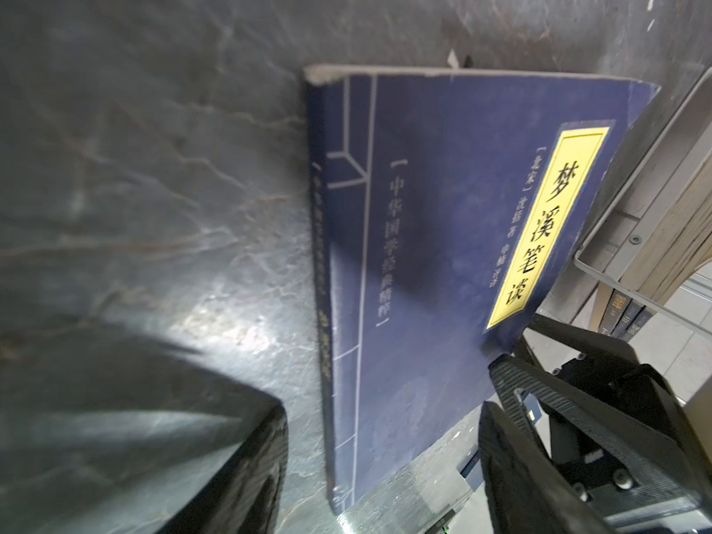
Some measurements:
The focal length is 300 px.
the yellow title label seen at (549,227) depth from viewpoint ... 121 millimetres
the spot at (57,346) z distance from camera ... 54 millimetres
the spot at (459,179) depth estimate ... 78 millimetres
the spot at (556,116) camera distance ... 85 millimetres
